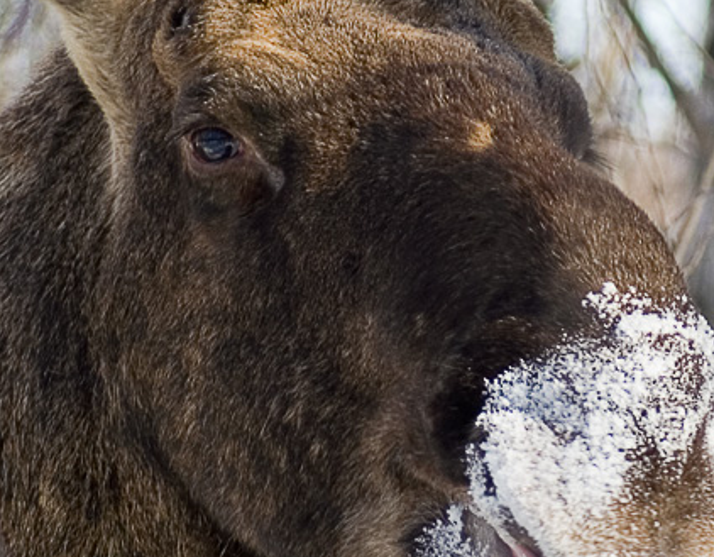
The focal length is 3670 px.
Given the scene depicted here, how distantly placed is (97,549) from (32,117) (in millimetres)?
1135

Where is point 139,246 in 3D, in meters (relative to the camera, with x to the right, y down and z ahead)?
(-0.39, -0.06, 6.64)

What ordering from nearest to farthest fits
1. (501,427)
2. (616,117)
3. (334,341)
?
1. (501,427)
2. (334,341)
3. (616,117)

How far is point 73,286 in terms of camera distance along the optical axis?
22.6 ft

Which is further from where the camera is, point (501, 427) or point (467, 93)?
point (467, 93)

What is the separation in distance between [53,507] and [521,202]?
150 centimetres

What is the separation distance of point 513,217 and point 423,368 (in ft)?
0.88

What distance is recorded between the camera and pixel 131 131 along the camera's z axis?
6.86 m

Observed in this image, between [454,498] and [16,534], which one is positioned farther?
[16,534]

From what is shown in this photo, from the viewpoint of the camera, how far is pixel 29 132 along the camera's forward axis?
7.43 meters

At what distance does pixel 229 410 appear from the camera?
6.35m

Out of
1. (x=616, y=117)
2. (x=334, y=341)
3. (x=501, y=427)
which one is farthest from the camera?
(x=616, y=117)

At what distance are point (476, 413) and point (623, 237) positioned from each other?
0.41m

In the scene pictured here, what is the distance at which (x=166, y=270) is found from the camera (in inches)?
257

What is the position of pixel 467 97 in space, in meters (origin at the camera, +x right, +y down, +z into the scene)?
(0.18, -0.30, 6.11)

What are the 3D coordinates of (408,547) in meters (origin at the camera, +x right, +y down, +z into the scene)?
(0.08, 0.43, 5.85)

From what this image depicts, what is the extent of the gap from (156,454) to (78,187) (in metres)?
0.70

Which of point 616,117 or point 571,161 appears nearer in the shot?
point 571,161

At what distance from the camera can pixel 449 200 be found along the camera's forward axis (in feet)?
18.8

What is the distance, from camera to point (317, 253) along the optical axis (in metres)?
6.08

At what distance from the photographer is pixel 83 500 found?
6.75m

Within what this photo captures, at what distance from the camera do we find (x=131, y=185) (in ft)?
22.2

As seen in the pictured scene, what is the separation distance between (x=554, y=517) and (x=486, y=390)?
31 cm
